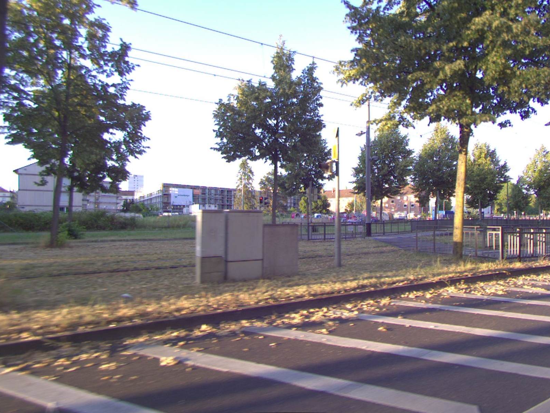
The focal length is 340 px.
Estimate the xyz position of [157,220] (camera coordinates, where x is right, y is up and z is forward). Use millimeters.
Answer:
(-12912, -1442, 38216)

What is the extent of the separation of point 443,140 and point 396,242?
107 ft

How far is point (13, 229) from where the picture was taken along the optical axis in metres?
31.4

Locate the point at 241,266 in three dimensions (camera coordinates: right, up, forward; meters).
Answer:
(-0.67, -1.16, 6.86)

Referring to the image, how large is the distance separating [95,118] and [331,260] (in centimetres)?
1155

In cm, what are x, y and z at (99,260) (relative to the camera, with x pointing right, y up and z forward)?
(-476, -141, 945)

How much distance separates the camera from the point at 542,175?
31530 millimetres

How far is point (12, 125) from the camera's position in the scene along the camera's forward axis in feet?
48.1

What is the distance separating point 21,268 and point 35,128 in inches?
351

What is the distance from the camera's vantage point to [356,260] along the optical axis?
360 inches

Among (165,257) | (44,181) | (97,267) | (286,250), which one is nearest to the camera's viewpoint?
(286,250)

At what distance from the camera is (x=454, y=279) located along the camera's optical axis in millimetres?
6650

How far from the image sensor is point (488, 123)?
6113 millimetres

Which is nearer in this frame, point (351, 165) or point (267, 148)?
point (267, 148)

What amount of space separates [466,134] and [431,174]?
3478 centimetres

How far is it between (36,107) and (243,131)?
8.71 m

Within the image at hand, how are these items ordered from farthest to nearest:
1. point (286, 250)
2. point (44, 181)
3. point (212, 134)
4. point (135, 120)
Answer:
point (44, 181), point (212, 134), point (135, 120), point (286, 250)

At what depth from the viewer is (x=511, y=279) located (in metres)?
6.97

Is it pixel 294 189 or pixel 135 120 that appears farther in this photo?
pixel 294 189

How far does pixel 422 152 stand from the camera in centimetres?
4297

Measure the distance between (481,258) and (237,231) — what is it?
6.82 metres

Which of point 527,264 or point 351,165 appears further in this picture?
point 351,165

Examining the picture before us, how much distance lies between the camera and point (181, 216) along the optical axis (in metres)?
40.7
